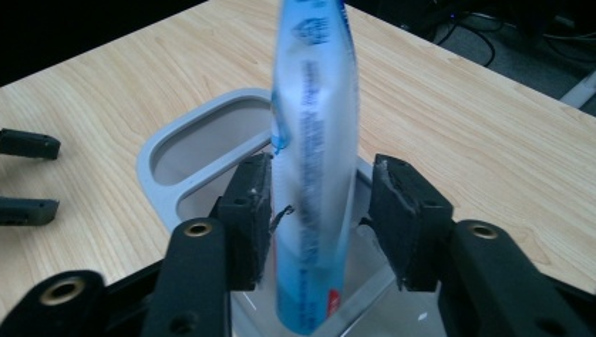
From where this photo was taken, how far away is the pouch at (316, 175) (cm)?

10.6 cm

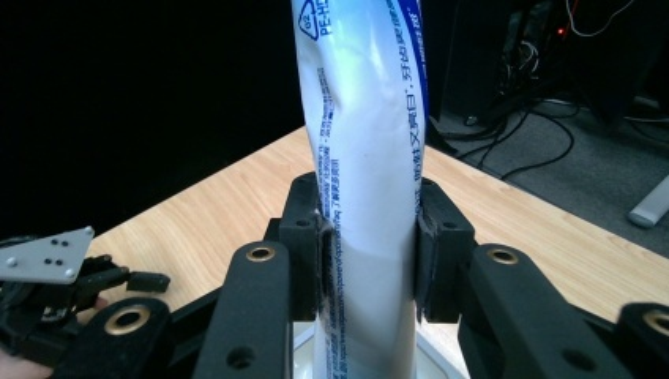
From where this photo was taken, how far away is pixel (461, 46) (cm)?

142.9 cm

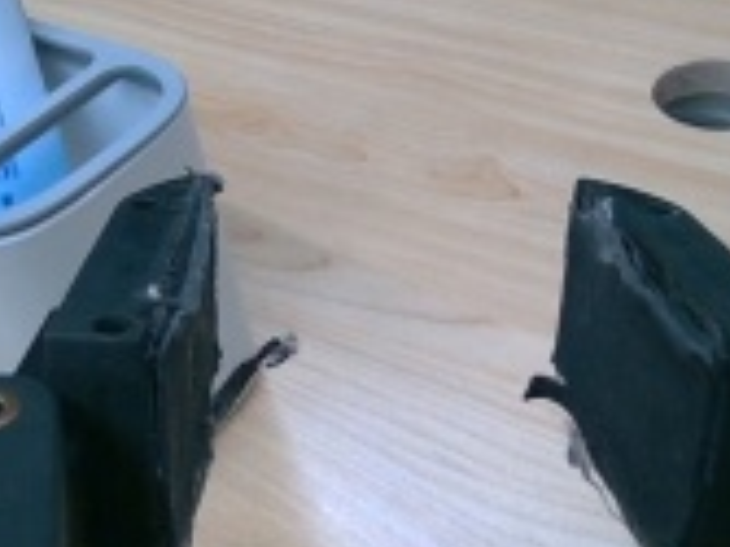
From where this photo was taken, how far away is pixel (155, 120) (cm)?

22.9 cm

